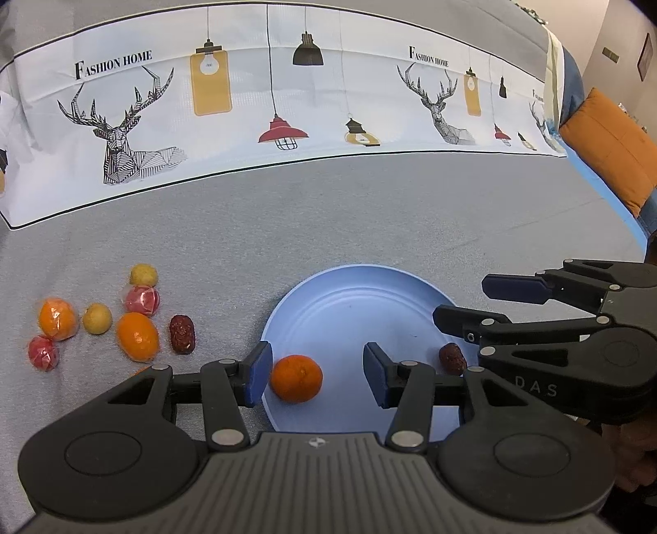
* **distance camera to the surface at (x=500, y=219):** 43 centimetres
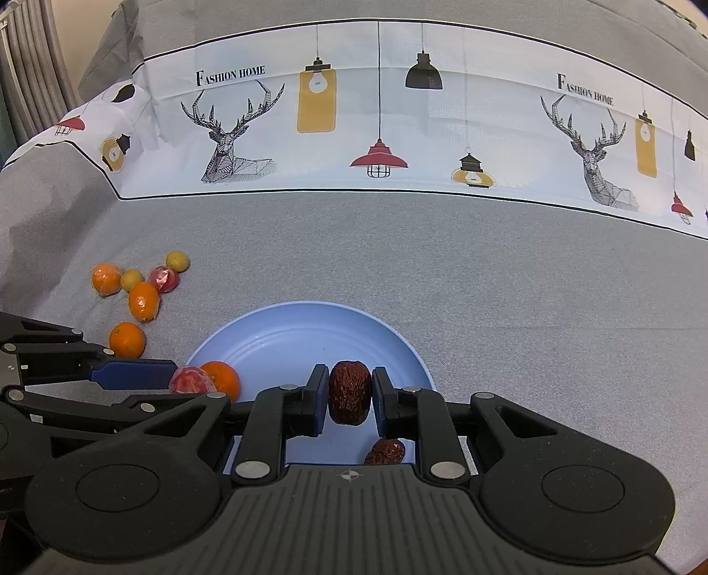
* **distance camera to the surface at (x=200, y=483):** 5 centimetres
